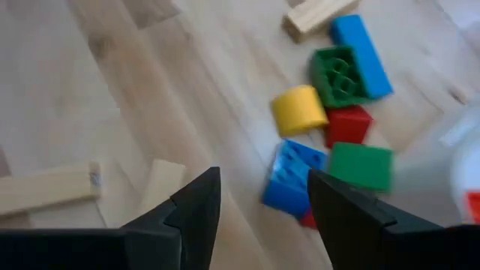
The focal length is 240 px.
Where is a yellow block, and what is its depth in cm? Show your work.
Position in the image: (297, 108)
Edges: (275, 119), (320, 102)
Size in pixels = sqrt((320 - 275)^2 + (119 - 102)^2) = 48 px
Real size: about 3.6 cm
Distance = focal length * real size / size in pixels = 240 * 3.6 / 48 = 18.0 cm
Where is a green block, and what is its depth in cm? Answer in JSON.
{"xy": [361, 162], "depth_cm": 17.4}
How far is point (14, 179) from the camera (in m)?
0.163
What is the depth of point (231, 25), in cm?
21.6
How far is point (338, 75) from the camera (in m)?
0.186
